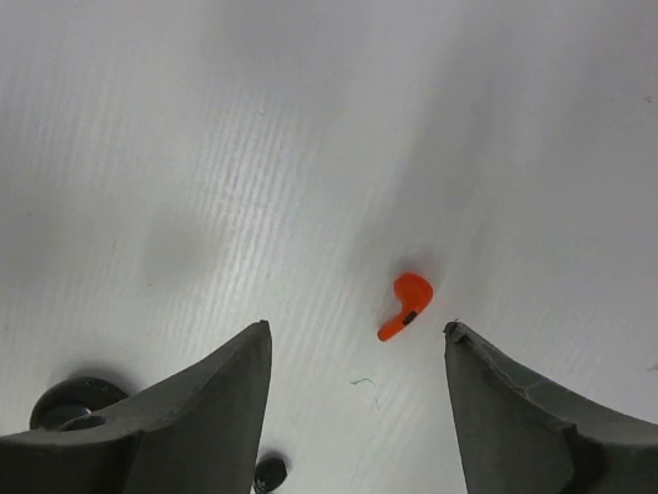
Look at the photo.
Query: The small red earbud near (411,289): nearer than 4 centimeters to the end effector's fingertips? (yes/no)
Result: No
